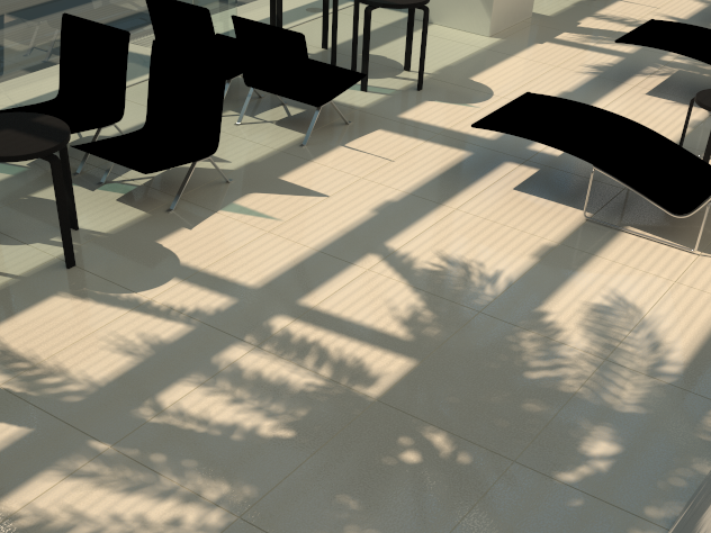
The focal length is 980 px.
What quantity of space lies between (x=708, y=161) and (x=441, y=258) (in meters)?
2.64

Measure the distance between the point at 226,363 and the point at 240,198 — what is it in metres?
2.08

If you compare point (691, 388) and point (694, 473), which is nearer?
point (694, 473)

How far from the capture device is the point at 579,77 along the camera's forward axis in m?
9.87

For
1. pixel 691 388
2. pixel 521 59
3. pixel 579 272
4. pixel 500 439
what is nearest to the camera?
pixel 500 439

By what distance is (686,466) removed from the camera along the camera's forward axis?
4808mm

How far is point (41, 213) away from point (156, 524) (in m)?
3.26

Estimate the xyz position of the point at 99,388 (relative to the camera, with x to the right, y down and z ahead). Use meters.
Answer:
(-1.35, 0.64, 5.15)

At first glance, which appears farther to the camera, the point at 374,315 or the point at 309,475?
the point at 374,315

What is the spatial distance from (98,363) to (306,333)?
1.19 meters

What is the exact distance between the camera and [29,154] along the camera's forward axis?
5814 mm

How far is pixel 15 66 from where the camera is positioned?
799 cm

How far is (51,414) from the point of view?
4938 millimetres

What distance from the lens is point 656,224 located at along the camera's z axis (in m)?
7.16

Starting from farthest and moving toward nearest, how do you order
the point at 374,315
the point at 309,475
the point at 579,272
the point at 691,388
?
the point at 579,272 → the point at 374,315 → the point at 691,388 → the point at 309,475

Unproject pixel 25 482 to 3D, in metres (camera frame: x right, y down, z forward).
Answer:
(-1.54, 1.00, 4.48)

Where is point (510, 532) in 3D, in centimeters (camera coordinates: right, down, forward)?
(71, 120, 434)

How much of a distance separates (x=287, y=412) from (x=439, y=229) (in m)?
2.33

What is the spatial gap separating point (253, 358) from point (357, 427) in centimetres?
83

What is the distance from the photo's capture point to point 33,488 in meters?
4.44

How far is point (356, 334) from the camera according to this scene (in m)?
5.72

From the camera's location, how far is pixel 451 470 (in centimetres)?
469

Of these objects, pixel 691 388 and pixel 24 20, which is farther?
pixel 24 20
